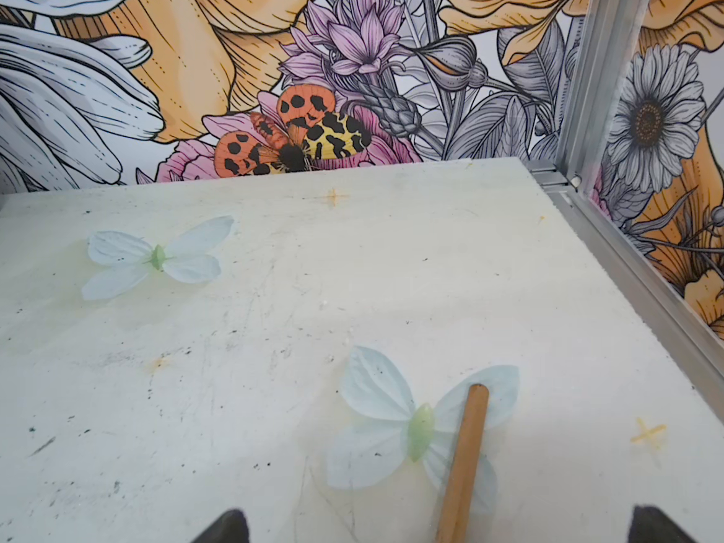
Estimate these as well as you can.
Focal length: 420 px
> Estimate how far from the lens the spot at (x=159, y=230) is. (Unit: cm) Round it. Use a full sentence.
The spot at (x=159, y=230) sits 38 cm from the camera.
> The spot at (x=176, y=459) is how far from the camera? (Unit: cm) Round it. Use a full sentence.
Measured from the camera, the spot at (x=176, y=459) is 22 cm away.
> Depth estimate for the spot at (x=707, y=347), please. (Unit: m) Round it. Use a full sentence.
The estimated depth of the spot at (x=707, y=347) from the camera is 0.27 m.
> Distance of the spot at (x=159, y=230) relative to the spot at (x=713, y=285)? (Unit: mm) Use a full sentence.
Going straight from the spot at (x=713, y=285) to the spot at (x=159, y=230) covers 454 mm.
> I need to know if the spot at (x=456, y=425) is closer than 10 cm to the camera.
Nope
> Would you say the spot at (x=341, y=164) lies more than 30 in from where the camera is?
Nope
